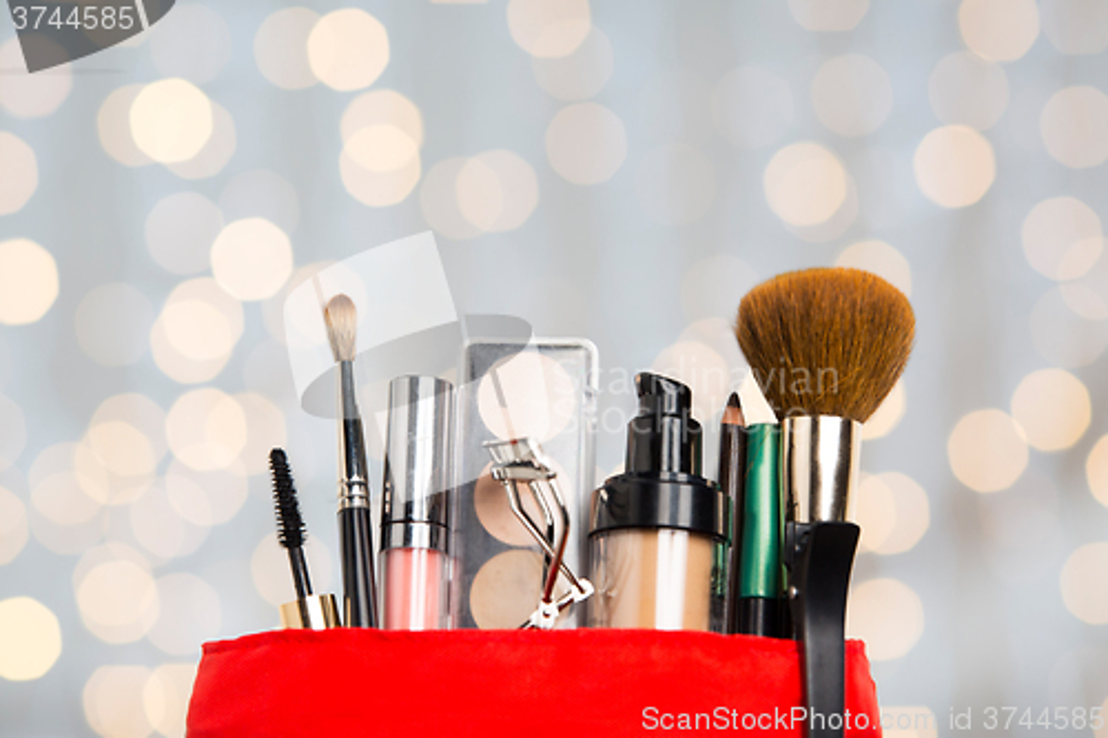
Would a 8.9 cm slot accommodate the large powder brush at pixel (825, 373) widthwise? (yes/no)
Yes.
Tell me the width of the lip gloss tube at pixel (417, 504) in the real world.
Around 1.7 cm.
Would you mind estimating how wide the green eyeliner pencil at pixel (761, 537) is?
Around 1.0 cm.
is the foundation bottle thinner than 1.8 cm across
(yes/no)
No.
